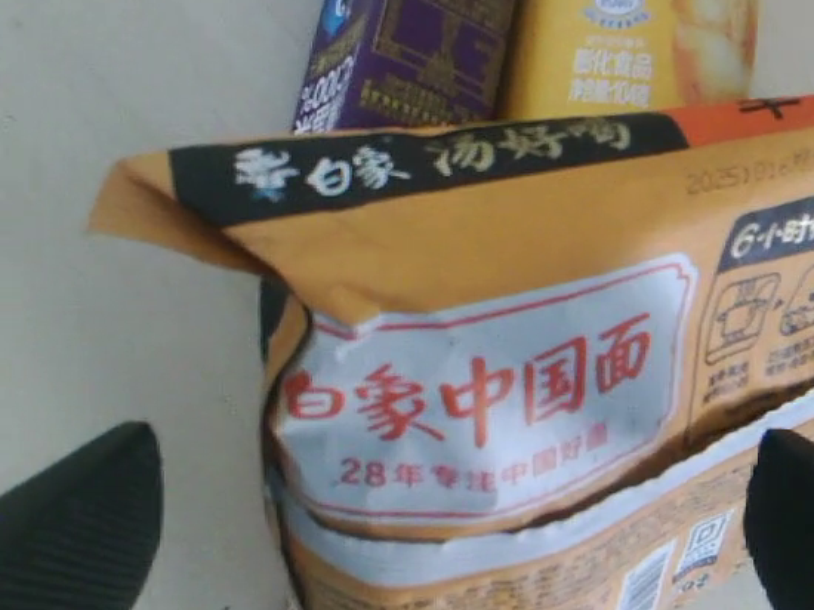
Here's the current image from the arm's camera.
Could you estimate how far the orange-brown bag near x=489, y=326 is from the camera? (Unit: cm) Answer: 9.8 cm.
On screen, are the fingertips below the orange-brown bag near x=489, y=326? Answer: Yes.
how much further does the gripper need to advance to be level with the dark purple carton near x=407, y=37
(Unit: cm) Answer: 4.6 cm.
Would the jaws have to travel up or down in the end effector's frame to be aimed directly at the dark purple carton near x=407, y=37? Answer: Up.
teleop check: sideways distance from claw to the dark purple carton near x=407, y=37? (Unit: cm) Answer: 1.1 cm left.
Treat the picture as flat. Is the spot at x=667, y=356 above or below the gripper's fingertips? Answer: Above.
